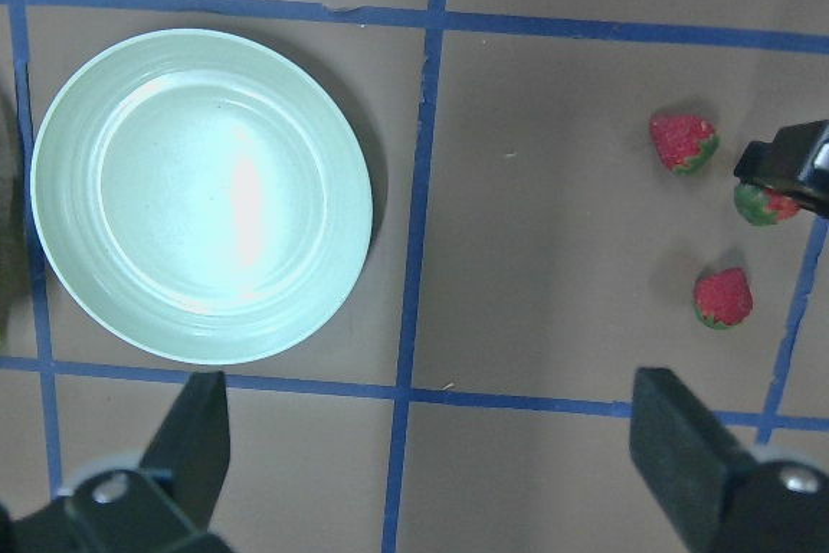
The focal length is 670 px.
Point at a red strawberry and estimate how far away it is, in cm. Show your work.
Pixel: (687, 140)
Endpoints: (684, 115), (684, 173)
Span in pixels = 173 - 115 = 58 px
Physical span ≈ 3.1 cm
Distance = focal length * physical span / span in pixels = 670 * 3.1 / 58 = 35.8 cm
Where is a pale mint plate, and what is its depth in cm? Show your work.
Pixel: (200, 190)
Endpoints: (32, 196), (370, 196)
Span in pixels = 370 - 32 = 338 px
Physical span ≈ 19.3 cm
Distance = focal length * physical span / span in pixels = 670 * 19.3 / 338 = 38.3 cm
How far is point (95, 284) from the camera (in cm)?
40.5
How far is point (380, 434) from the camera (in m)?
0.45
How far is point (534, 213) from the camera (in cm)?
40.2
